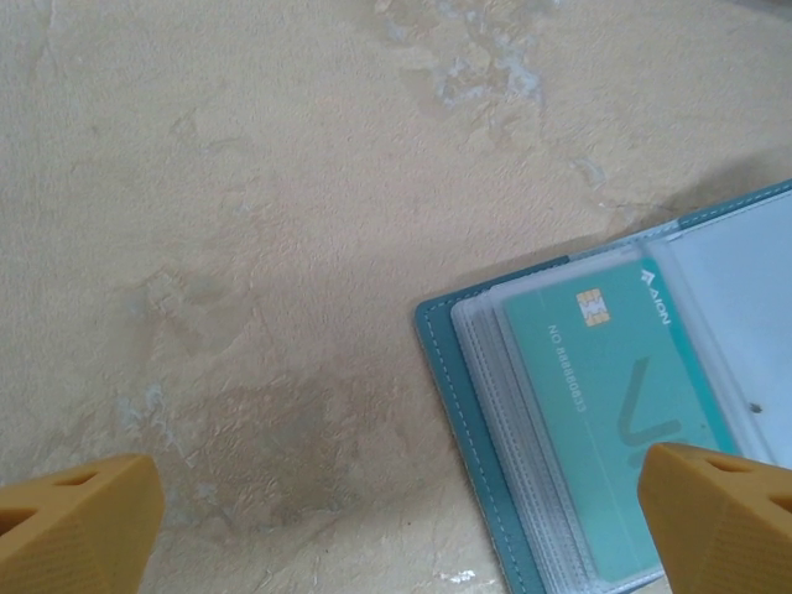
finger-to-teal credit card gap = 0.090 meters
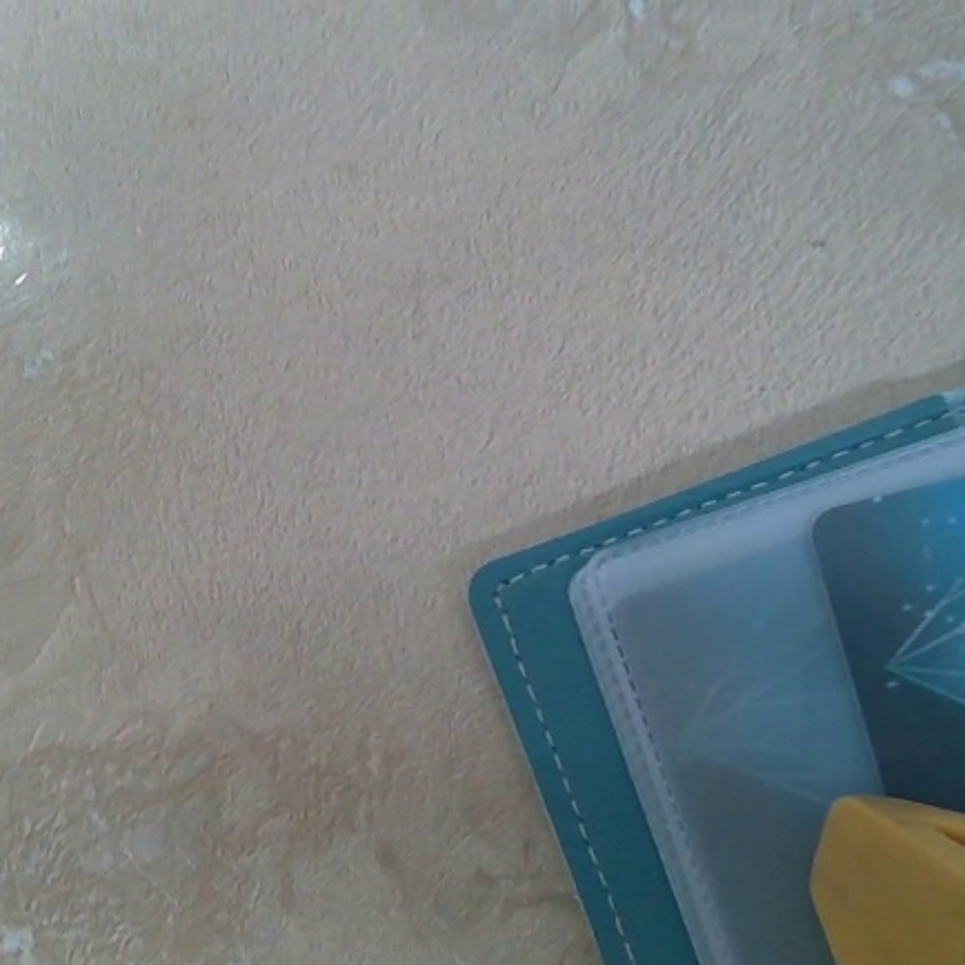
finger-to-card holder at (683,705) gap = 0.040 meters
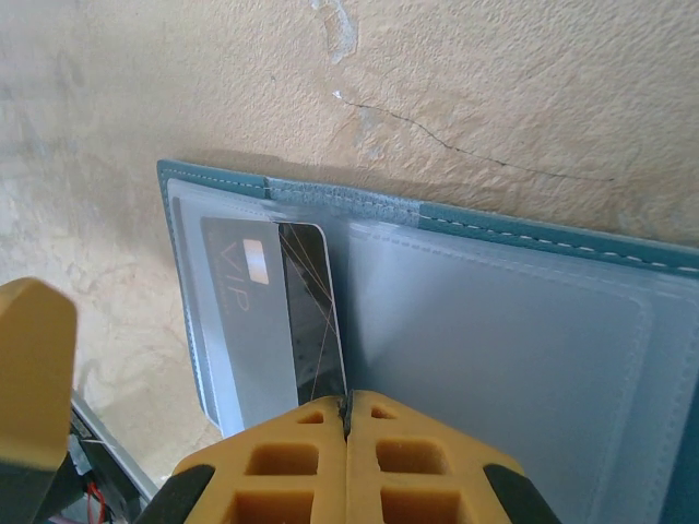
finger-to-card holder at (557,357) gap = 0.044 meters
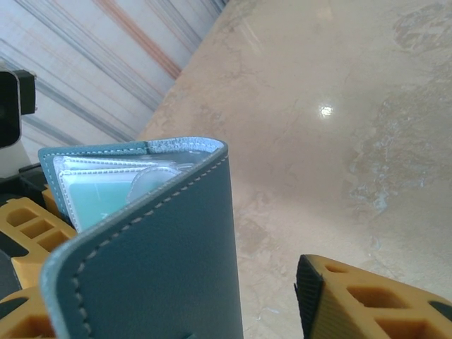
finger-to-card holder at (150,272) gap = 0.040 meters
